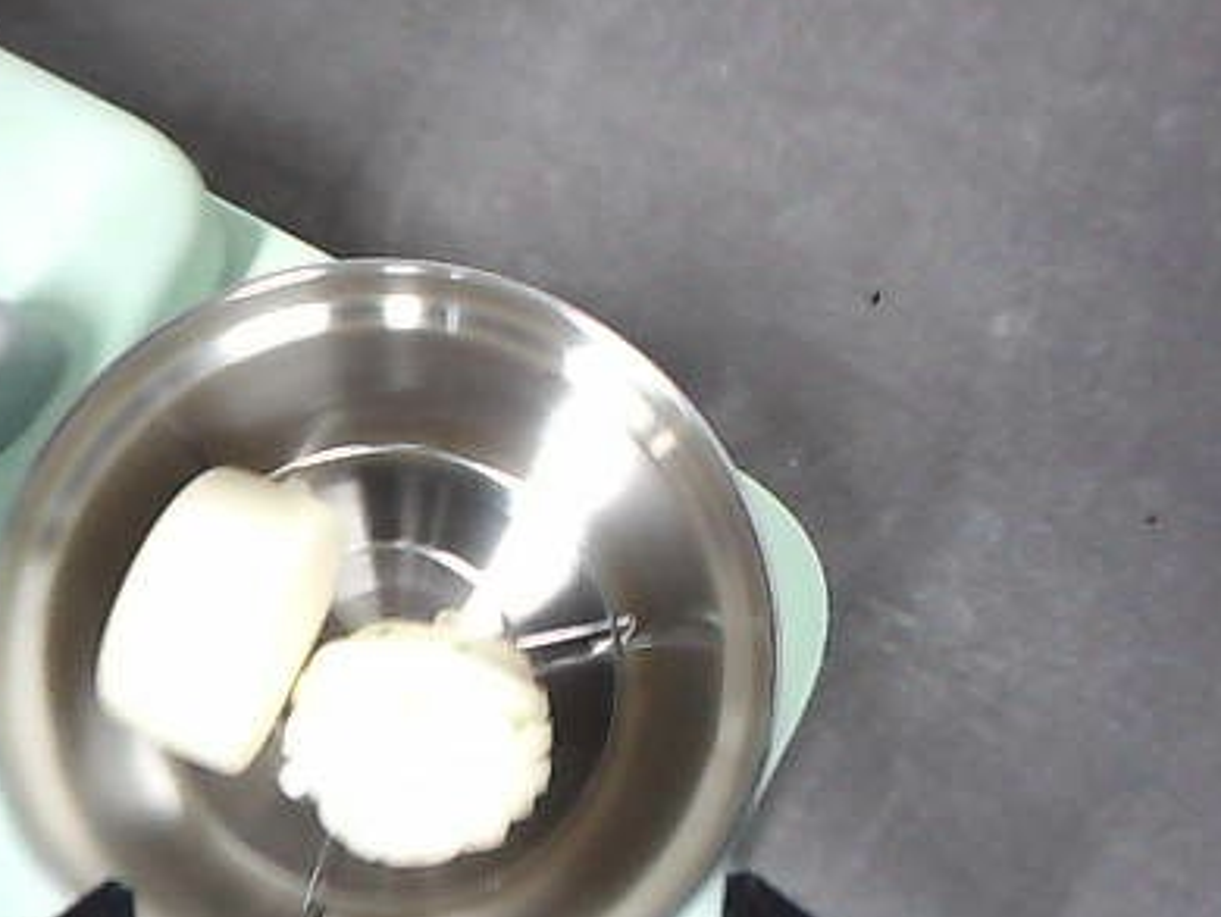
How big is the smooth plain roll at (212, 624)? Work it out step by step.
Actual span: about 6.0 cm
Endpoints: (155, 739), (283, 482)
Span in pixels = sqrt((283 - 155)^2 + (739 - 482)^2) = 287 px
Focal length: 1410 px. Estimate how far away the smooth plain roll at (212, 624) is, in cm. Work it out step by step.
Depth = focal length * actual span / span in pixels = 1410 * 6.0 / 287 = 29.5 cm
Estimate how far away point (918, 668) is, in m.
0.410
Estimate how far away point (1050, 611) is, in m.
0.412
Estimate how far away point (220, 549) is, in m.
0.287
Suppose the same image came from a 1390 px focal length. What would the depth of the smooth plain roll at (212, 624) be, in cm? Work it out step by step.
Depth = focal length * actual span / span in pixels = 1390 * 6.0 / 287 = 29.1 cm
